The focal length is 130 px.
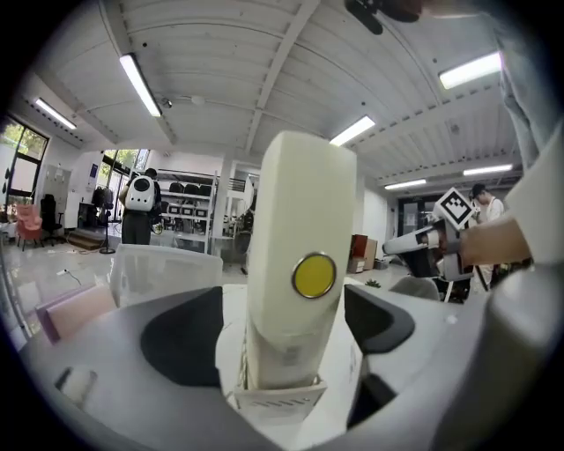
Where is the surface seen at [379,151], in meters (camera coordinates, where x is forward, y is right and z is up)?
(2.361, 2.117, 1.619)

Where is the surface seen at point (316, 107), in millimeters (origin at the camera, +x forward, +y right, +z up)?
(1619, 503, 1794)

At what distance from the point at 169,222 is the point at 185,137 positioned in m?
2.822

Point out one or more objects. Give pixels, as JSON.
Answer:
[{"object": "round yellow label", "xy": [315, 275]}, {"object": "white file holder", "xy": [279, 407]}]

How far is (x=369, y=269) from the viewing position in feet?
11.194

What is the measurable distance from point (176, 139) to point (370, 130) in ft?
13.950

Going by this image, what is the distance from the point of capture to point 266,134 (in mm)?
2445

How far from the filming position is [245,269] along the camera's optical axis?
2.757 m

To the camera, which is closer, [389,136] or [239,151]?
[389,136]

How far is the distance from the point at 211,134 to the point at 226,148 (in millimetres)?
543

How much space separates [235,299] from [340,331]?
0.370 m

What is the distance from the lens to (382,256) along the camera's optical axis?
4134 millimetres

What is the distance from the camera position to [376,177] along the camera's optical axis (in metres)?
3.639

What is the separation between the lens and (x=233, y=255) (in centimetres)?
317.8

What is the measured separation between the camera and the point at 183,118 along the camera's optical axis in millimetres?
1786

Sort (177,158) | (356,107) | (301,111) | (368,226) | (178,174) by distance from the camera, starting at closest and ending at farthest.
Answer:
(356,107) → (301,111) → (178,174) → (368,226) → (177,158)

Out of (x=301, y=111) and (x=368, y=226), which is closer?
(x=301, y=111)

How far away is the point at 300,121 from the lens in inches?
78.94
